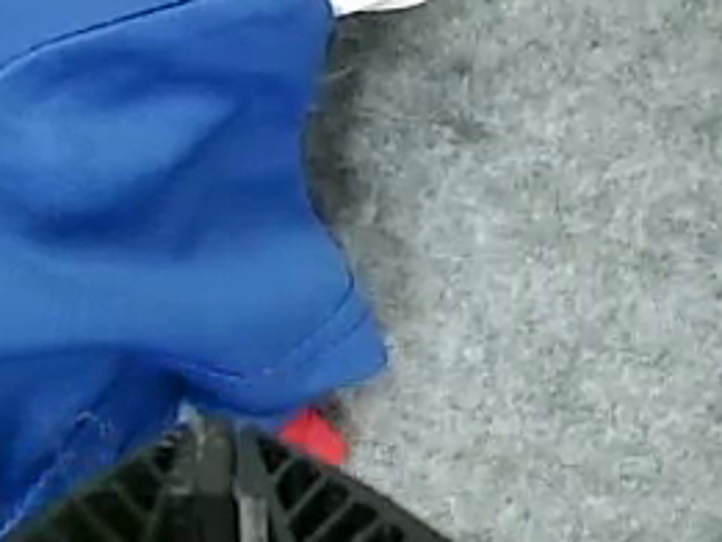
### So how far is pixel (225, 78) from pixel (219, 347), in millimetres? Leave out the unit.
49

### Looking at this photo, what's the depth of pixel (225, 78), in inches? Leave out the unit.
7.4

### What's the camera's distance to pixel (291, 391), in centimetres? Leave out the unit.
23.1

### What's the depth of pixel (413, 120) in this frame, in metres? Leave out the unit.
0.251

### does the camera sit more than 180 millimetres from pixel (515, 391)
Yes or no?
yes

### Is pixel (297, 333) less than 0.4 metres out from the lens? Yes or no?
yes

